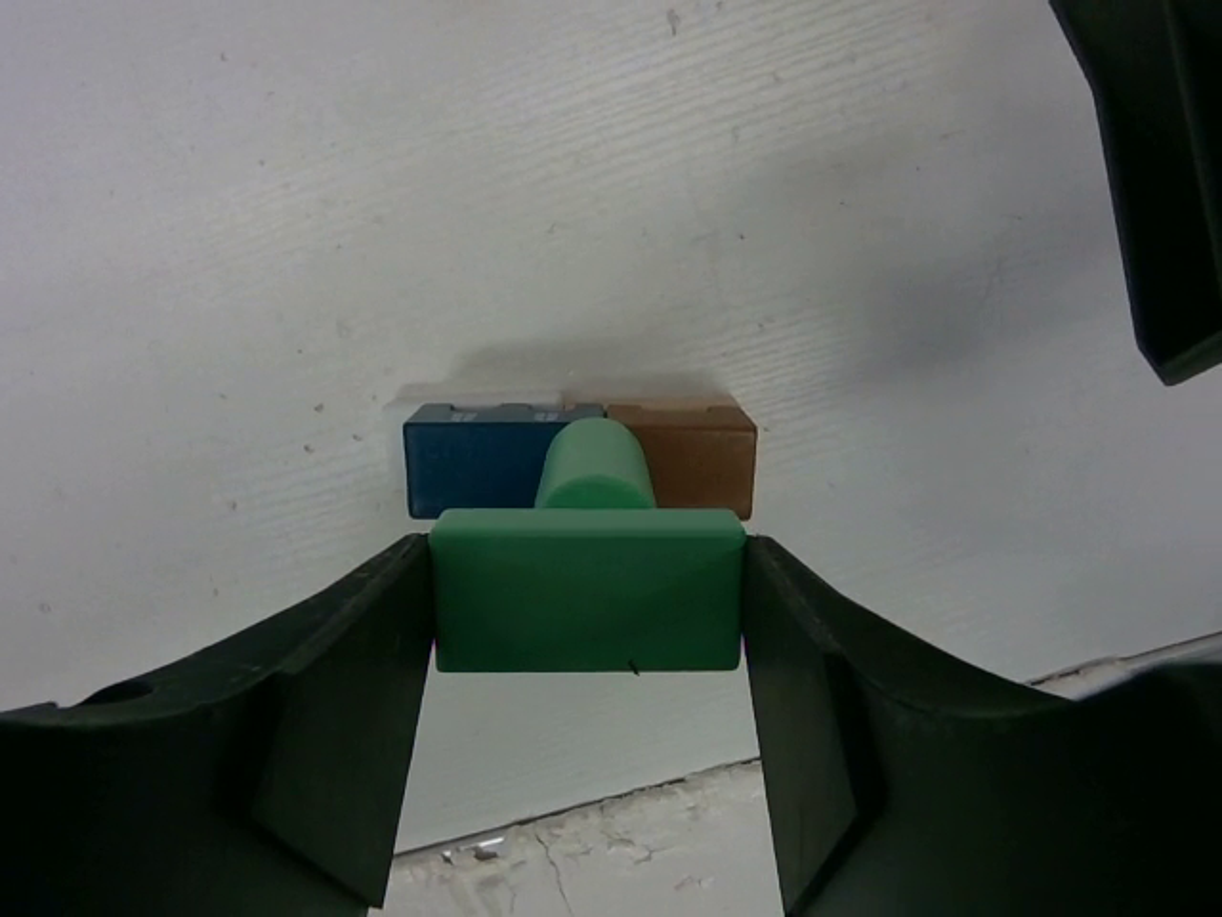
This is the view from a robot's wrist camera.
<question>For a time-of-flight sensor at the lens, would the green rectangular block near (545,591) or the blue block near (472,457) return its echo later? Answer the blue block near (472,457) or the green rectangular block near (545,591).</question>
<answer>the blue block</answer>
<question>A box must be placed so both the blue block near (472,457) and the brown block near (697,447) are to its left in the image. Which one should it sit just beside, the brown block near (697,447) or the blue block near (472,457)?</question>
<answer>the brown block</answer>
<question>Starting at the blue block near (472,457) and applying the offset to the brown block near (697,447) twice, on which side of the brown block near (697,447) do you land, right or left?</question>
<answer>right</answer>
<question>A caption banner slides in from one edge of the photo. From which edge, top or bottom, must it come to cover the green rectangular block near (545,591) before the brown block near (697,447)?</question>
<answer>bottom</answer>
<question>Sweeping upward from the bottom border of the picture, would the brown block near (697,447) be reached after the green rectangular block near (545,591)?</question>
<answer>yes</answer>
